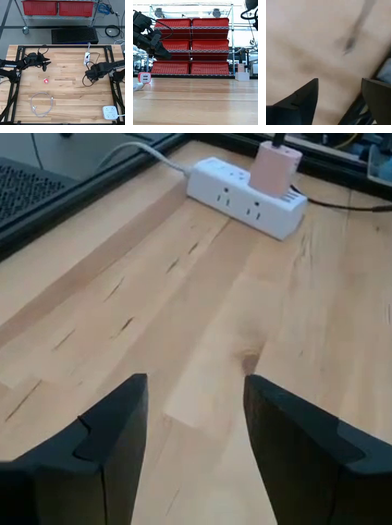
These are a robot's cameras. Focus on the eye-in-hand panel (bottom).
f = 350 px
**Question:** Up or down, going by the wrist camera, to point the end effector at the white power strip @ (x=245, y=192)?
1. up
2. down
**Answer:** 1.

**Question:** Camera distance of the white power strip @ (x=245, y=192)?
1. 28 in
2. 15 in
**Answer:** 2.

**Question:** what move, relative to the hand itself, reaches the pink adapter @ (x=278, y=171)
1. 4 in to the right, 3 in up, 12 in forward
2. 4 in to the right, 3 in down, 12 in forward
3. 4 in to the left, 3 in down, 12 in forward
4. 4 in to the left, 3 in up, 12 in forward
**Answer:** 1.

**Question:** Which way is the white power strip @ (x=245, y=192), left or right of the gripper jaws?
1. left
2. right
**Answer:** 2.

